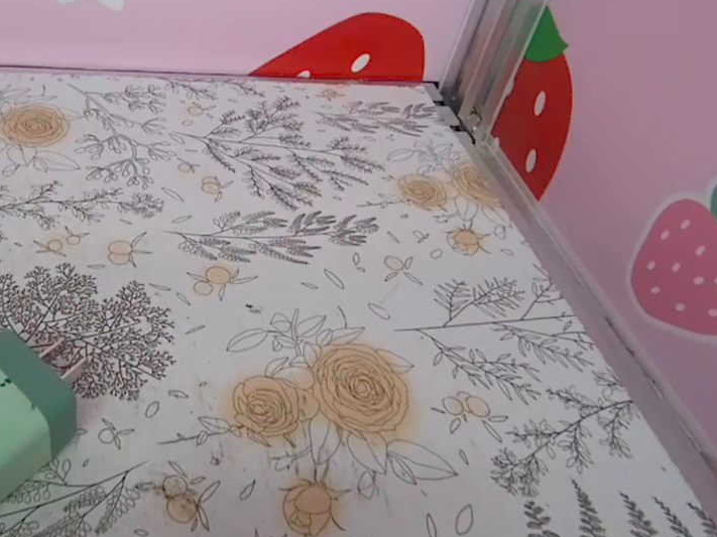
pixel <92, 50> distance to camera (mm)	420
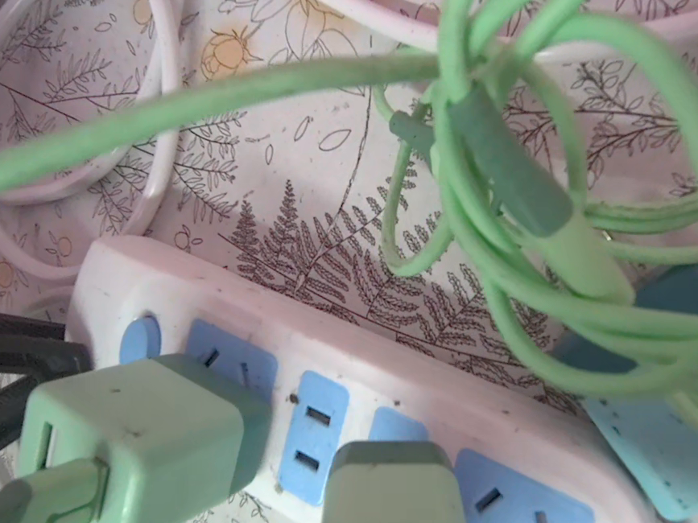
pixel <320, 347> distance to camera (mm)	148
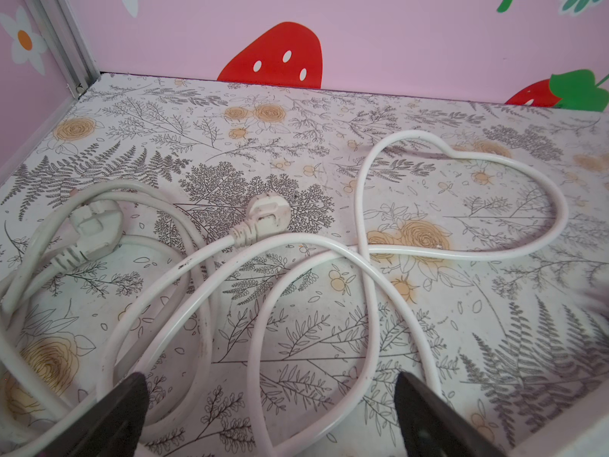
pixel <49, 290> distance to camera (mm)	151
